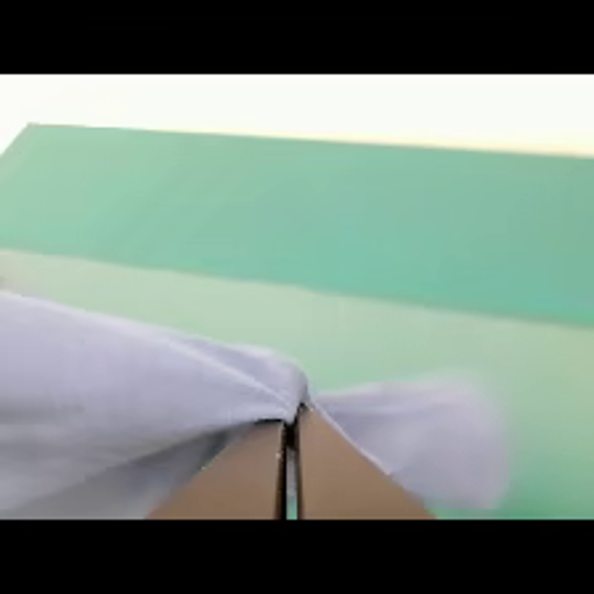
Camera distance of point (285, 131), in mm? 723 millimetres.
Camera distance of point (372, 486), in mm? 116 millimetres.
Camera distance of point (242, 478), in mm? 119 millimetres.
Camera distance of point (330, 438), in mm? 141 millimetres.
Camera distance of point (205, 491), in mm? 113 millimetres.
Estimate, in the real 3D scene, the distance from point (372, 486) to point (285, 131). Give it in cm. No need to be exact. 66 centimetres.
